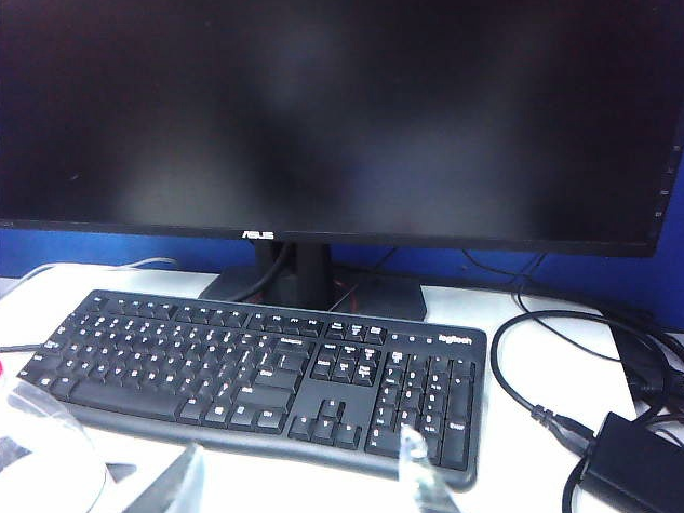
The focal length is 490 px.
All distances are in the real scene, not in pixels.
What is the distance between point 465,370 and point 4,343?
502 mm

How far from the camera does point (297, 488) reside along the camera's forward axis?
0.38 metres

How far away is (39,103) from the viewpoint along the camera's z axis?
40.6 centimetres

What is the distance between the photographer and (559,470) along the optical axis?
36.7cm

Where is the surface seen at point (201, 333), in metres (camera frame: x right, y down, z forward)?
(-0.139, 0.076, 0.490)

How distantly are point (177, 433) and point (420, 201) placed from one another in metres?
0.28

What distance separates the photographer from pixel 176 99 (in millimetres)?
376

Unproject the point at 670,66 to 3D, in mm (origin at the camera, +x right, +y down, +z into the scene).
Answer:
(194, -113, 288)

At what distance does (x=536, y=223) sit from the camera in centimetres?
36.0

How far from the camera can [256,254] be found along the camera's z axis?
1.648 ft

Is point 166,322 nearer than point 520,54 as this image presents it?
No

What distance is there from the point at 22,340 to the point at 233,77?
0.41 metres

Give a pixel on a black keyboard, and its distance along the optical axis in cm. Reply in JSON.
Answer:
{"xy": [266, 370], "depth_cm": 44.3}

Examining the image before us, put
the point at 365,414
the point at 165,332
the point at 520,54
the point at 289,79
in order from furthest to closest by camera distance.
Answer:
the point at 165,332, the point at 365,414, the point at 289,79, the point at 520,54

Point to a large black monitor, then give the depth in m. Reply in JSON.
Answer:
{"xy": [319, 105], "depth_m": 0.351}

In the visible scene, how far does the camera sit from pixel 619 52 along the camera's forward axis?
29.1 cm

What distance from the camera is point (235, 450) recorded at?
405 millimetres

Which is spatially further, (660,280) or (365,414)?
(660,280)

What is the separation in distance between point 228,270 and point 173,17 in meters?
0.33
